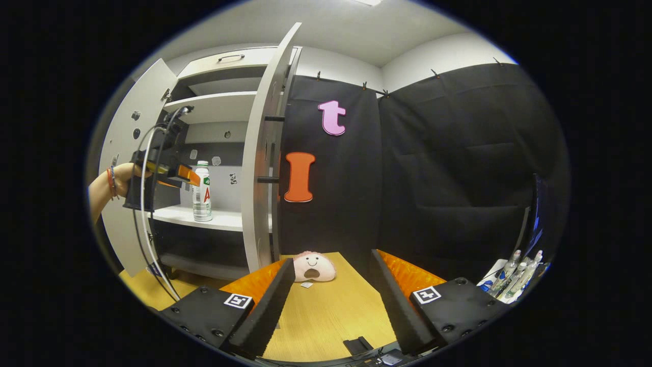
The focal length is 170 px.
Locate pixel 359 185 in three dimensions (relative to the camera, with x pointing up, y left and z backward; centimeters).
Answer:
(1.3, -21.4, -106.2)

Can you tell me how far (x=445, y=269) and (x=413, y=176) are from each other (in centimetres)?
72.0

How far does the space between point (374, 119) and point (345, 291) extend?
4.177 feet

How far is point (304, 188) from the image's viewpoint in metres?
0.923

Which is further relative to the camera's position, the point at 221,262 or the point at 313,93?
the point at 313,93

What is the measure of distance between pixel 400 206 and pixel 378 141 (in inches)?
21.61

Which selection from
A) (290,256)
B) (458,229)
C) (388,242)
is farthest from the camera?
(388,242)

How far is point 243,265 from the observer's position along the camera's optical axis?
1.677 feet

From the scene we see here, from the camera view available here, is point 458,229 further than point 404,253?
No

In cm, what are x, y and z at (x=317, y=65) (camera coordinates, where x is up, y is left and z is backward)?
(150.7, 10.8, -130.3)

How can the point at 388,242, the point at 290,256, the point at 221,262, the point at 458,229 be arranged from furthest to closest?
1. the point at 388,242
2. the point at 290,256
3. the point at 458,229
4. the point at 221,262

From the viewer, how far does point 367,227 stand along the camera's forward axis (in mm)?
1075

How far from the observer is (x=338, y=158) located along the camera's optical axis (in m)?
1.022

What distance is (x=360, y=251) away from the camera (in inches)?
41.75

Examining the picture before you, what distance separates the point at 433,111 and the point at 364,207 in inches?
34.33

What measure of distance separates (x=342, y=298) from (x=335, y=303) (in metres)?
0.047

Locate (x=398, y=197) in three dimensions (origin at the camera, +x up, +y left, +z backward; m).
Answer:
(-0.073, -0.480, -1.029)

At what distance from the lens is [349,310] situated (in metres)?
0.437

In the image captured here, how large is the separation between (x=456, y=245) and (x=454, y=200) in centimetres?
29.5

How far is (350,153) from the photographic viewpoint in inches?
41.30

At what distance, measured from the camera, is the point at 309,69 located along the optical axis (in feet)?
4.124

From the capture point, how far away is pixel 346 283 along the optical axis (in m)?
0.636

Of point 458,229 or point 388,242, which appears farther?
point 388,242
